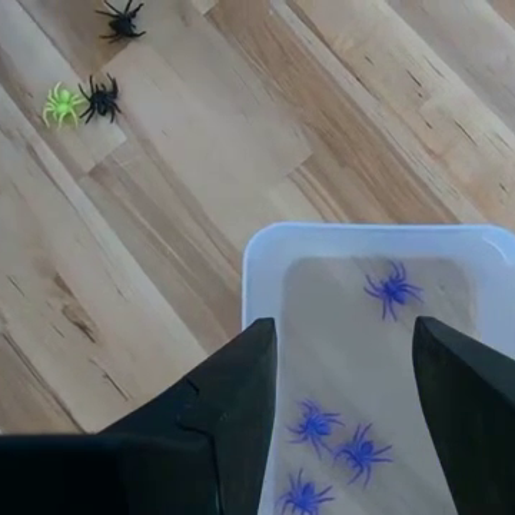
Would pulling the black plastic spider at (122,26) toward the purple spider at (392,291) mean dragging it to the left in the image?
no
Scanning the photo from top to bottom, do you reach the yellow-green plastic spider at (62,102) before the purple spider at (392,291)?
yes
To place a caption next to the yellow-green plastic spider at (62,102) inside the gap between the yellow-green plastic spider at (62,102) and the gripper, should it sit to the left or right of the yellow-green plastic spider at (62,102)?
right
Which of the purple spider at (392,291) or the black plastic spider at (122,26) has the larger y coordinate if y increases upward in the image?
the black plastic spider
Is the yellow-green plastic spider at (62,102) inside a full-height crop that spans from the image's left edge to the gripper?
yes
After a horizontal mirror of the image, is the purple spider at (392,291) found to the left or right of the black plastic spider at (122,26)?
left
